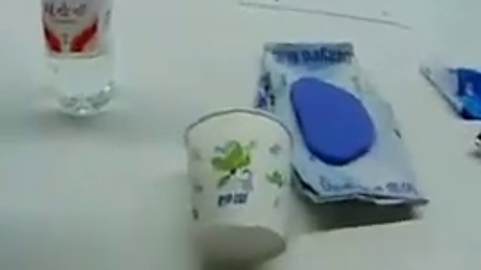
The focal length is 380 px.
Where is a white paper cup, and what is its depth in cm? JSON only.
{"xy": [238, 149], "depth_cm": 22.3}
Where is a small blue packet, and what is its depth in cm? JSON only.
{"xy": [363, 163], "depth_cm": 32.4}
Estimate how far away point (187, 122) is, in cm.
31.6
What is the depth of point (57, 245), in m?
0.199
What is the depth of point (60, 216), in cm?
21.5
